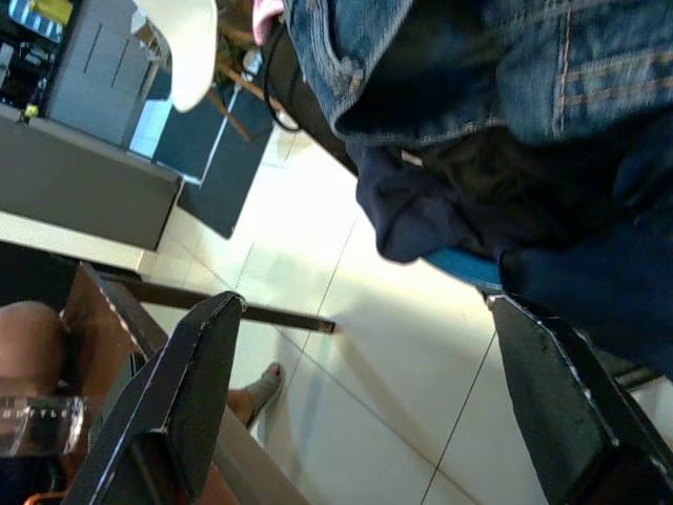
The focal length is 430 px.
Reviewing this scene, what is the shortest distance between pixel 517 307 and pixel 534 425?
0.082 ft

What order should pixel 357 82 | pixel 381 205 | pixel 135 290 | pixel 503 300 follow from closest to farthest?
pixel 503 300 → pixel 357 82 → pixel 381 205 → pixel 135 290

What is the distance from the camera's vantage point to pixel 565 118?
137 millimetres

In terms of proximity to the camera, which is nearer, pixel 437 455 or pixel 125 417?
pixel 125 417

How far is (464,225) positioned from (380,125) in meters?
0.09

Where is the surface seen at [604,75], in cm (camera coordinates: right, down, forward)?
(7.9, -5.2, 12.7)

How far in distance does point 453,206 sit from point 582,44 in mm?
137

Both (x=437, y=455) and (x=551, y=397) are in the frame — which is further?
(x=437, y=455)

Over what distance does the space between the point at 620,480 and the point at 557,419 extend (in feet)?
0.05

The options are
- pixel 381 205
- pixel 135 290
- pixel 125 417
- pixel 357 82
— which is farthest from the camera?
pixel 135 290

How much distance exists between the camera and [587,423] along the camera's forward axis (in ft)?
0.23

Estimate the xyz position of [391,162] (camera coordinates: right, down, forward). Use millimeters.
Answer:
(34, -58, 284)

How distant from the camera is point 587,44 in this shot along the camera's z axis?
127 mm

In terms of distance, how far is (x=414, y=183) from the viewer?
27.6 cm

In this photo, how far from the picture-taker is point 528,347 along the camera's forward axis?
0.09 meters

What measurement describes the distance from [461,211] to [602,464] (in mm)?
200

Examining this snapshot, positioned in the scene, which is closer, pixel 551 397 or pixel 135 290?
pixel 551 397

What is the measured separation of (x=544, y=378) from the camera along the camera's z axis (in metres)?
0.08

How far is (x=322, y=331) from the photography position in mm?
1417

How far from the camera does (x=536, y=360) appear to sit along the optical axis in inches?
3.42

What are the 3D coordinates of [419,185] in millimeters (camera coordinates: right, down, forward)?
(51, -41, 275)

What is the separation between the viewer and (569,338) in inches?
3.21

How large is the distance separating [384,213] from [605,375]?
0.22 metres
